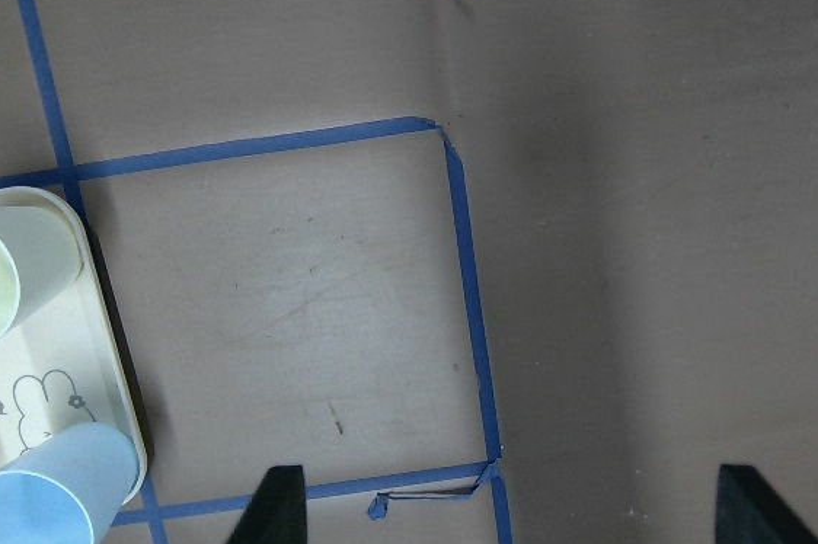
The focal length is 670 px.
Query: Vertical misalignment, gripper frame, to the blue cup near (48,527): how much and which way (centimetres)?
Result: down: 15.5 cm
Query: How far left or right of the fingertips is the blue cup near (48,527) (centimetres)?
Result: left: 27.7 cm
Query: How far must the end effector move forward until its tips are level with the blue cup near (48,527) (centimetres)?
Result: 24.6 cm
